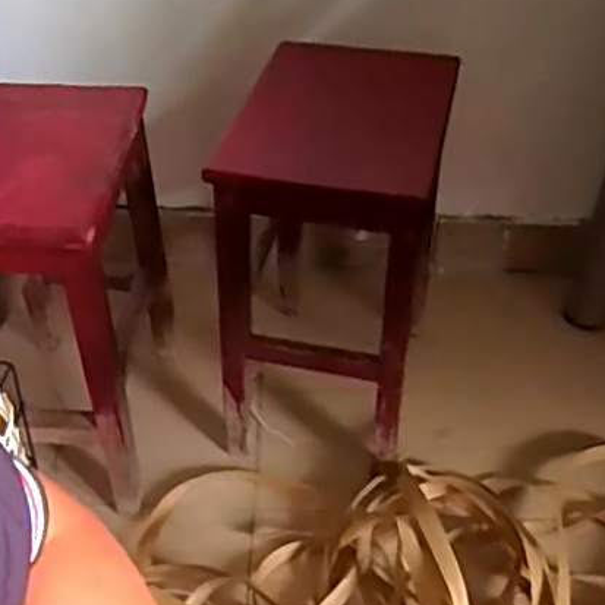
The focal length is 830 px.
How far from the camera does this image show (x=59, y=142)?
0.882m

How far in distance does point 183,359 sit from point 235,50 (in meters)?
0.550

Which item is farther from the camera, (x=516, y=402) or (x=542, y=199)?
(x=542, y=199)

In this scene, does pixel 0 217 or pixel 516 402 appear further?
pixel 516 402

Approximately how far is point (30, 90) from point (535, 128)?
2.876ft

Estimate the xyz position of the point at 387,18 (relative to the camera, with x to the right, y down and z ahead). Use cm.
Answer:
(12.9, -43.3, 127.2)

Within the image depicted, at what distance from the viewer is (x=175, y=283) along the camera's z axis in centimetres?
147.8

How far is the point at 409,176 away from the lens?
0.869 metres

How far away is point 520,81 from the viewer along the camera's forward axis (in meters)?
1.439

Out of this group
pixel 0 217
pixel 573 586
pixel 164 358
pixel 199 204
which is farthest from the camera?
pixel 199 204

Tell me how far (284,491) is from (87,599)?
0.836 meters

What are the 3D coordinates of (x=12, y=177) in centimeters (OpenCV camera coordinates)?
(-30.5, -13.1, 85.3)

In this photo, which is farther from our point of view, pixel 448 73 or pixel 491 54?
pixel 491 54

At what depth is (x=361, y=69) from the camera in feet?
3.498

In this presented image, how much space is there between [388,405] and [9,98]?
1.953 feet

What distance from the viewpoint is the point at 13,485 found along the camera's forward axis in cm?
26.9

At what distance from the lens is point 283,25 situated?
1.235 metres

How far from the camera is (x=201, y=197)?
4.633ft

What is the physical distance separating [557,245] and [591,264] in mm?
64

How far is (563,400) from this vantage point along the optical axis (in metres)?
1.327

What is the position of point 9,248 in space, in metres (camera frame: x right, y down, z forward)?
(-0.290, -0.054, 0.804)

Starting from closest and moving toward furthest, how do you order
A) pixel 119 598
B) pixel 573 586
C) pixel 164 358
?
pixel 119 598
pixel 573 586
pixel 164 358

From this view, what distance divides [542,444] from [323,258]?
542 mm
